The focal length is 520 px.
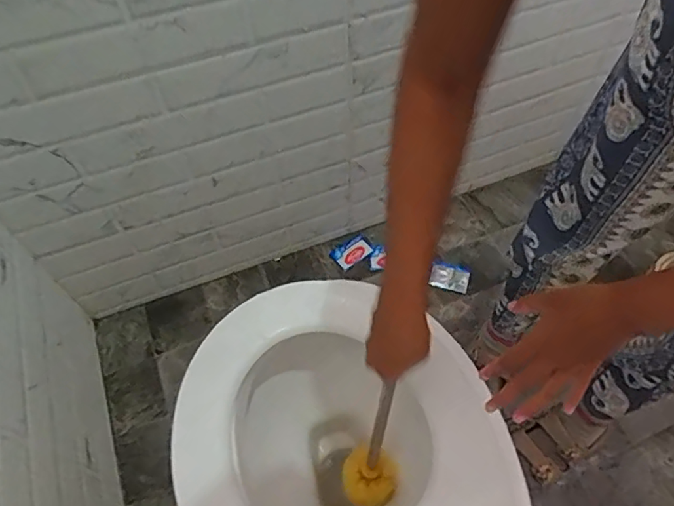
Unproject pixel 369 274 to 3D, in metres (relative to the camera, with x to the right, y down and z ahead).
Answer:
(0.074, 0.050, 1.169)

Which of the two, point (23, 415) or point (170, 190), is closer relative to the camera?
point (23, 415)

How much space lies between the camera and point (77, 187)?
815mm

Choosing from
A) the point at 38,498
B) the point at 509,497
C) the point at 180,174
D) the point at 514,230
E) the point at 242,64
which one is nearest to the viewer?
the point at 509,497

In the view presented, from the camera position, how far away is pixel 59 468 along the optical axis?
28.55 inches

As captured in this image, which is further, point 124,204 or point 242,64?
point 124,204

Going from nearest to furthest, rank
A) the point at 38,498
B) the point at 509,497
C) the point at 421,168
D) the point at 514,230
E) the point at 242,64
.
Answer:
the point at 421,168
the point at 509,497
the point at 38,498
the point at 242,64
the point at 514,230

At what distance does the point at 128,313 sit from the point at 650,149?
0.989 meters

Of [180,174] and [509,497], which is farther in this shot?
[180,174]

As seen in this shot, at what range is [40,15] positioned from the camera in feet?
2.037

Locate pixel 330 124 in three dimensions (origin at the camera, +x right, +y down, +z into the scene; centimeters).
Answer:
(-1.1, -23.1, 93.3)

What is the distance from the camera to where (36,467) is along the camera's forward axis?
667 millimetres

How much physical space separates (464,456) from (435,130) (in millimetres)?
379

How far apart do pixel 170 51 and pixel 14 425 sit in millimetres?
515

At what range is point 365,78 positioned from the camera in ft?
2.871

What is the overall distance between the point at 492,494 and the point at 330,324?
10.83 inches

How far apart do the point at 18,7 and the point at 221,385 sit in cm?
50.0

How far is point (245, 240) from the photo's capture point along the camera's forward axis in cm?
108.3

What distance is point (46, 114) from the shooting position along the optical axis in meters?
0.710

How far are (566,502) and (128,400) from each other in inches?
32.83

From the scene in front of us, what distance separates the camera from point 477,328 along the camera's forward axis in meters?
1.104

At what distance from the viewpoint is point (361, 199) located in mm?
1137

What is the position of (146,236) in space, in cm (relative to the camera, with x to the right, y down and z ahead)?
(-35.2, -3.1, 96.6)
